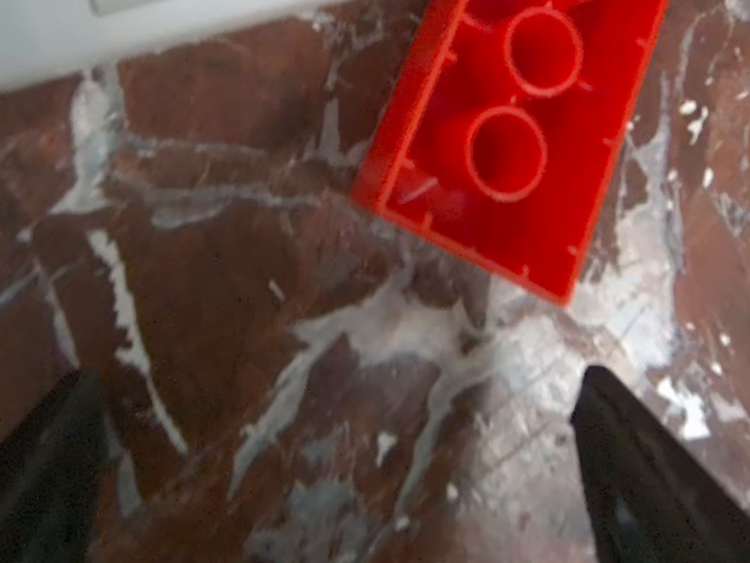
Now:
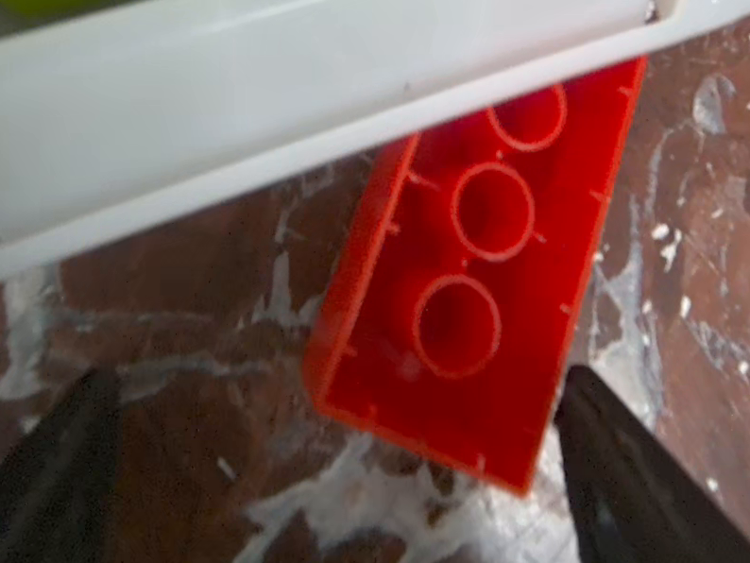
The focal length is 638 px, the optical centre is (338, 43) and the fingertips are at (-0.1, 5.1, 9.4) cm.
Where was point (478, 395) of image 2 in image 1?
[524, 217]
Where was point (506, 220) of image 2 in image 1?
[555, 61]
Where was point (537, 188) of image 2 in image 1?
[584, 35]
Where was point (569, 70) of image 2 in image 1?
out of view
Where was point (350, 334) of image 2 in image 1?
[408, 148]
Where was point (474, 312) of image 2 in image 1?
[522, 143]
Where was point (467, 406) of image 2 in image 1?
[514, 225]
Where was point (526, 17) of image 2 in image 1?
out of view
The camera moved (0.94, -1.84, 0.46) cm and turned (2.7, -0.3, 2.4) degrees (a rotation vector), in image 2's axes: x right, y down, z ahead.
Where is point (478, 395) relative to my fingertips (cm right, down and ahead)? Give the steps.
Same point in image 1: (524, 217)
Lens distortion: small
With the camera's turn undone = (524, 217) rotated by (-2.7, 0.3, -2.4) degrees = (538, 242)
Parallax in y = 242 - 395 = -153 px
Pixels from centre = 242 - 43 = 199 px
Depth = (focal length * move down - pixels from centre * move ahead) / parallax = (638 * (-1.84) - 199 * 0.46) / (-153) = (-1173.92 - 91.54) / (-153) = -1265.46 / (-153) = 8.3 cm
Right of the camera ~ 1.8 cm
Down from the camera ~ 4.3 cm
From the fingertips = (right, down, depth) - fingertips = (1.8, 4.3, 8.3) - (-0.1, 5.1, 9.4) = (1.9, -0.8, -1.1) cm
Between the fingers? maybe
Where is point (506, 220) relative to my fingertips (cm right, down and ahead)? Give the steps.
Same point in image 1: (555, 61)
Lens distortion: small
With the camera's turn undone = (555, 61) rotated by (-2.7, 0.3, -2.4) degrees = (560, 82)
Parallax in y = 82 - 220 = -138 px
Pixels from centre = 82 - 43 = 39 px
Depth = (focal length * move down - pixels from centre * move ahead) / parallax = (638 * (-1.84) - 39 * 0.46) / (-138) = (-1173.92 - 17.94) / (-138) = -1191.86 / (-138) = 8.6 cm
Right of the camera ~ 2.3 cm
Down from the camera ~ 2.2 cm
From the fingertips = (right, down, depth) - fingertips = (2.3, 2.2, 8.6) - (-0.1, 5.1, 9.4) = (2.4, -2.9, -0.8) cm
Between the fingers? no
